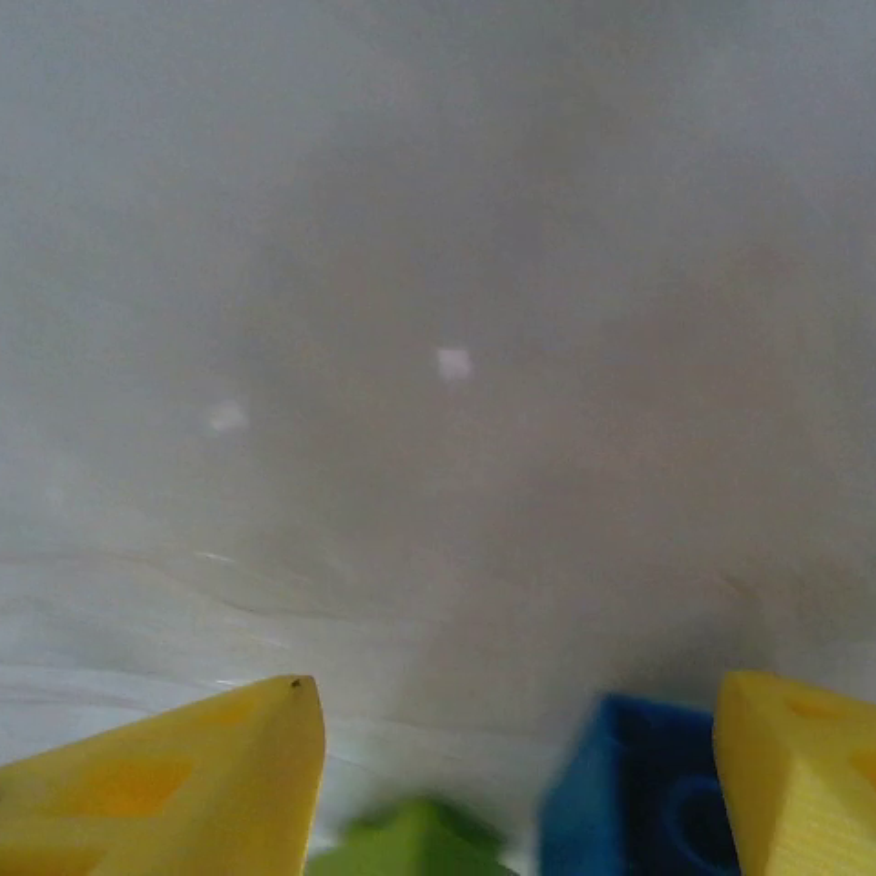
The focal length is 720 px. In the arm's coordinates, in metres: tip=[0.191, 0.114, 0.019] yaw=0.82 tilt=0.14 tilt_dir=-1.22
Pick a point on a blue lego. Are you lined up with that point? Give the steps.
Blue lego: pixel (632, 807)
Spot straight below the gripper: (519, 648)
Error right in the picture: about 0.015 m
Error up in the picture: about -0.009 m
Picture right, in the arm's axes = (cos(yaw), sin(yaw)) = (cos(0.82), sin(0.82)) = (0.682, 0.731)
Picture up, in the arm's axes = (-sin(yaw), cos(yaw)) = (-0.731, 0.682)
Move = error right * picture right + error up * picture up = 0.015 * (0.682, 0.731) + (-0.009) * (-0.731, 0.682) = (0.017, 0.005) m
Target = tip + move = (0.191, 0.114) + (0.017, 0.005) = (0.208, 0.119) m
Length of the move = sqrt(0.017^2 + 0.005^2) = 0.018 m
Lined up (within 0.02 m)? 0.018 < 0.02, so yes
